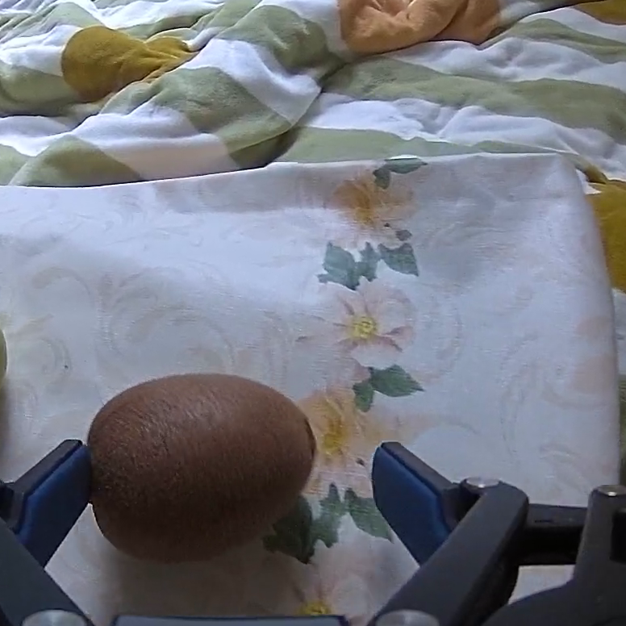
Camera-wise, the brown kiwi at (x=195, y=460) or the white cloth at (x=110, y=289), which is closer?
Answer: the brown kiwi
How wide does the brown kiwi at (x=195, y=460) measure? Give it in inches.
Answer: 2.0in
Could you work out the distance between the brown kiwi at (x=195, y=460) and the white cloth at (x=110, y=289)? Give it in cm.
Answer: 11.6cm
